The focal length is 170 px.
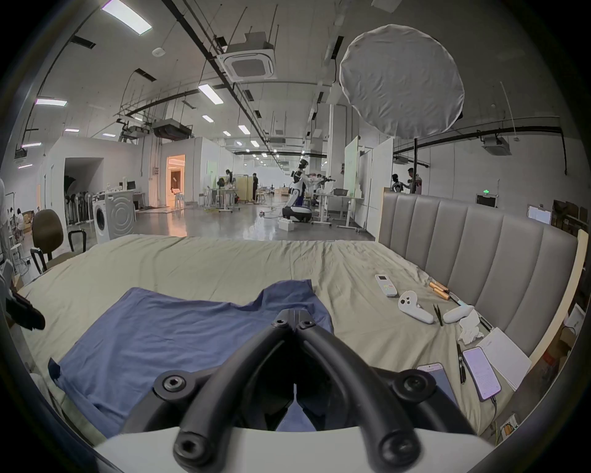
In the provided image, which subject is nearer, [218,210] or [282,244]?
[282,244]

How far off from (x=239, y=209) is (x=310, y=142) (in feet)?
13.793

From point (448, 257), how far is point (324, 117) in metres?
7.384

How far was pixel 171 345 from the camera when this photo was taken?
0.877 feet

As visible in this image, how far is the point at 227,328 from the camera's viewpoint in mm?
357

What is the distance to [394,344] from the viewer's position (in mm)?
319

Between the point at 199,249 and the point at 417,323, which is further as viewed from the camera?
the point at 199,249

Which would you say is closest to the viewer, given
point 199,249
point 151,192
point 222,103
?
point 199,249

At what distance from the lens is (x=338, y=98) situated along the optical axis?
144.01 inches

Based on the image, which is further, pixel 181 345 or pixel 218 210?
pixel 218 210

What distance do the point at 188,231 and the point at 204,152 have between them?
477.8 centimetres

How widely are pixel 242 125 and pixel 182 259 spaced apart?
759.3 centimetres

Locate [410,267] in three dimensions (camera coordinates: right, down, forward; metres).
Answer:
(0.535, 0.144, 0.699)

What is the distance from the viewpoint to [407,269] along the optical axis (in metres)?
0.696

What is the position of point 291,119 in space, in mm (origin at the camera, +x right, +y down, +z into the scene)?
(-193, -5260, 6759)

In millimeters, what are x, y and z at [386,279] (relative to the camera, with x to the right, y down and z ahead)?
(348, 166, 604)

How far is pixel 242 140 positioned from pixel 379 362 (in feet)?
28.275

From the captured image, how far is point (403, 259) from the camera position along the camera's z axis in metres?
0.789

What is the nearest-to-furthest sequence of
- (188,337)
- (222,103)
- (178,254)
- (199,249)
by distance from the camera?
(188,337)
(178,254)
(199,249)
(222,103)

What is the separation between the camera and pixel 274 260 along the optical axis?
0.775m

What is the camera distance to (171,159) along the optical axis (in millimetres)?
6030

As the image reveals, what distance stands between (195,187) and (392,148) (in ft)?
22.800

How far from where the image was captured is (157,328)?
29.7 cm
